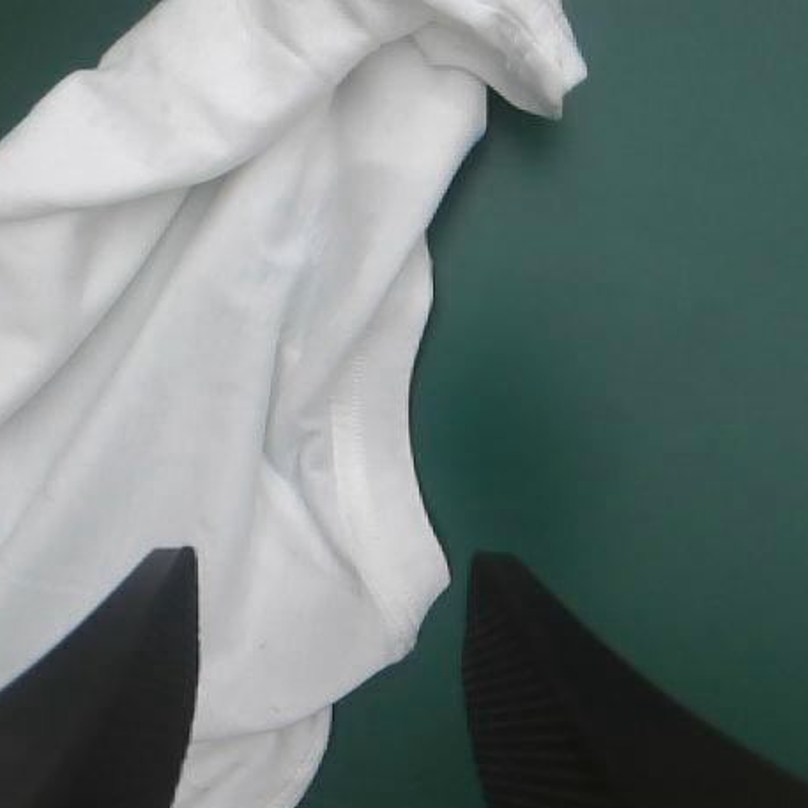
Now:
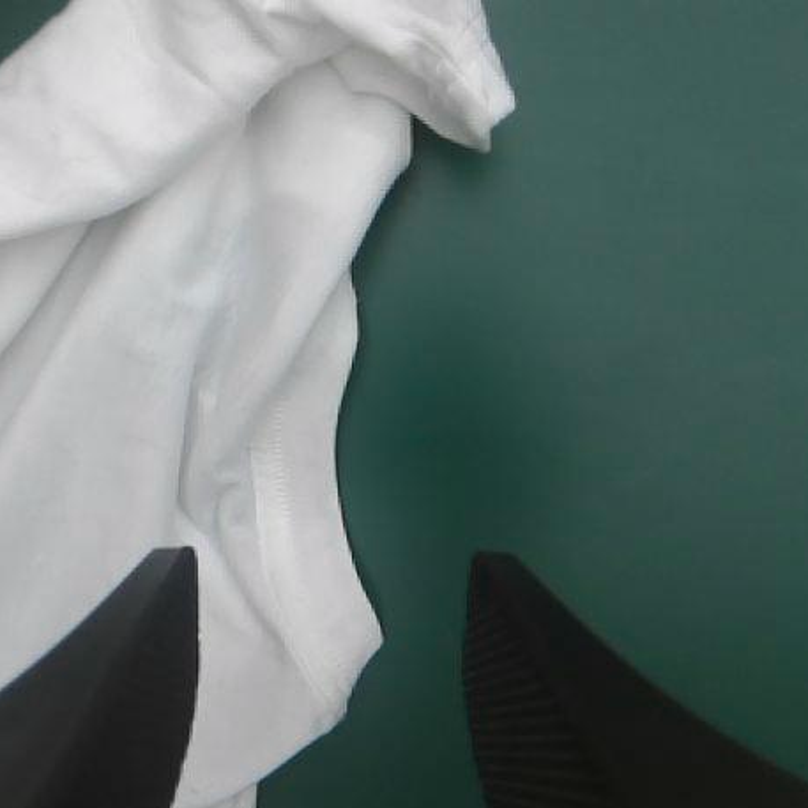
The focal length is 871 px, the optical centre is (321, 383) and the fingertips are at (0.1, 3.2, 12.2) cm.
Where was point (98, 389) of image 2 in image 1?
[195, 342]
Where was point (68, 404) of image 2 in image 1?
[167, 355]
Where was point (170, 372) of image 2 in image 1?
[260, 326]
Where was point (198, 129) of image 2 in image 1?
[293, 100]
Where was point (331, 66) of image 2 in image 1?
[413, 41]
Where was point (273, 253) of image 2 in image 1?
[356, 216]
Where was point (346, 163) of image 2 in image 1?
[426, 132]
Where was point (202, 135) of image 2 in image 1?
[296, 106]
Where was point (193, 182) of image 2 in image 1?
[284, 151]
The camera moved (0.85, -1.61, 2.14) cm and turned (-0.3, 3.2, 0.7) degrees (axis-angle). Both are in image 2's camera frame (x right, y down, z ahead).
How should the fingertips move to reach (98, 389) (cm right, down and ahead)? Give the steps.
Same point in image 1: (195, 342)
Lens distortion: small
Corrected for the turn = (195, 342) rotated by (0.3, -3.2, -0.7) degrees = (144, 339)
Parallax in y = 339 - 389 = -50 px
Pixels from centre = 339 - 383 = -44 px
Depth = (focal length * move down - pixels from centre * move ahead) / parallax = (871 * (-1.61) - (-44) * 2.14) / (-50) = (-1402.31 - (-94.16)) / (-50) = -1308.15 / (-50) = 26.2 cm
Right of the camera = (x - centre x) * depth / focal length = (98 - 321) * 26.2 / 871 = -6.7 cm
Down from the camera = (y - centre y) * depth / focal length = (389 - 383) * 26.2 / 871 = 0.2 cm
From the fingertips = (right, down, depth) - fingertips = (-6.7, 0.2, 26.2) - (0.1, 3.2, 12.2) = (-6.8, -3.0, 14.0) cm
Between the fingers? no
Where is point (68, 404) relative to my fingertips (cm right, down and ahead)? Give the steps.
Same point in image 1: (167, 355)
Lens distortion: small
Corrected for the turn = (167, 355) rotated by (0.3, -3.2, -0.7) degrees = (116, 352)
Parallax in y = 352 - 404 = -52 px
Pixels from centre = 352 - 383 = -31 px
Depth = (focal length * move down - pixels from centre * move ahead) / parallax = (871 * (-1.61) - (-31) * 2.14) / (-52) = (-1402.31 - (-66.34)) / (-52) = -1335.97 / (-52) = 25.7 cm
Right of the camera = (x - centre x) * depth / focal length = (68 - 321) * 25.7 / 871 = -7.5 cm
Down from the camera = (y - centre y) * depth / focal length = (404 - 383) * 25.7 / 871 = 0.6 cm
From the fingertips = (right, down, depth) - fingertips = (-7.5, 0.6, 25.7) - (0.1, 3.2, 12.2) = (-7.6, -2.6, 13.5) cm
Between the fingers? no
